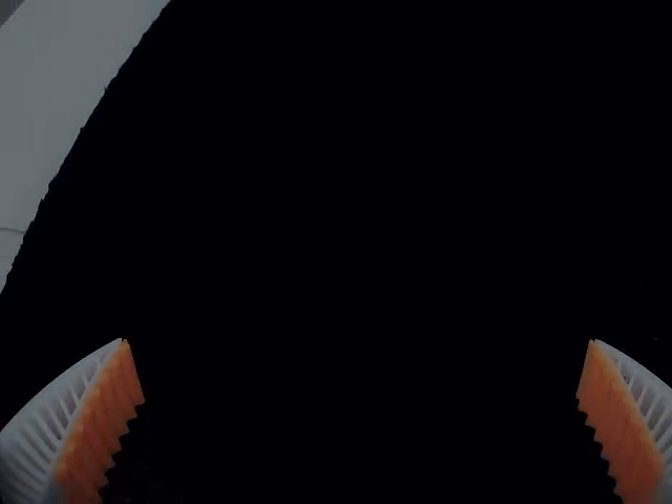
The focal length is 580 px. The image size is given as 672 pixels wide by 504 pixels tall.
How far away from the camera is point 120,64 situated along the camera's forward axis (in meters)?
0.340

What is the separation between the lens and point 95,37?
36.0 centimetres

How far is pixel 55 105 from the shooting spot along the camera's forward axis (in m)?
0.320

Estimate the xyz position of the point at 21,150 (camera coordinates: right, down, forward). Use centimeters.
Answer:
(-22.0, -7.1, 29.9)

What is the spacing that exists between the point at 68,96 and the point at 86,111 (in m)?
0.029

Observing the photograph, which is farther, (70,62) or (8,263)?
(70,62)

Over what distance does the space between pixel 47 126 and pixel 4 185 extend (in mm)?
50

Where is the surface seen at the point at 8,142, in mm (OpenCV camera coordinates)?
(-237, -79, 303)

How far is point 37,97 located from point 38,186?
0.093 metres

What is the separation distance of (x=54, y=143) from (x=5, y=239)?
0.073 metres

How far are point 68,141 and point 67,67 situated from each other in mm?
85

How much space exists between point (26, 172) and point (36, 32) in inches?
7.11

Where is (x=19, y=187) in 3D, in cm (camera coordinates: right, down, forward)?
(-20.7, -4.5, 28.3)

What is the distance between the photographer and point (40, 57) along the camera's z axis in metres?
0.352

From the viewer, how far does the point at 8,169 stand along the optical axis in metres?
0.291

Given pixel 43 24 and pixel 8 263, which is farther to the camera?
pixel 43 24

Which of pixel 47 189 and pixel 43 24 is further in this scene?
pixel 43 24

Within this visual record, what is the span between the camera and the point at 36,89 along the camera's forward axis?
0.331 meters

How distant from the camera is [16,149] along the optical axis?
29.9cm

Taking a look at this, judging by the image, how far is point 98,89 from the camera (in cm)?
32.7

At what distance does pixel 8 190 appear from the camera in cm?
28.1
